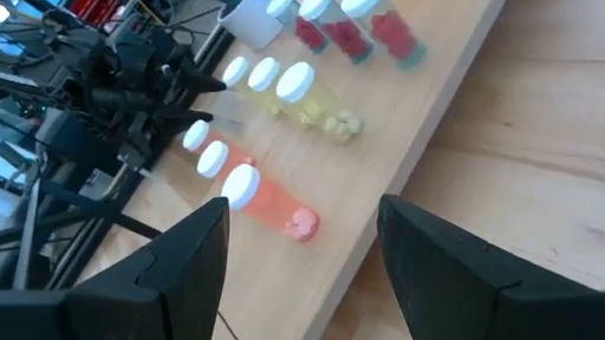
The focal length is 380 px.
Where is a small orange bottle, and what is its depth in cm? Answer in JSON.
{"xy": [255, 194], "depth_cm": 22.2}
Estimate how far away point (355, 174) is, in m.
0.252
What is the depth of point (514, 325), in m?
0.055
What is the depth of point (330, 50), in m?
0.367
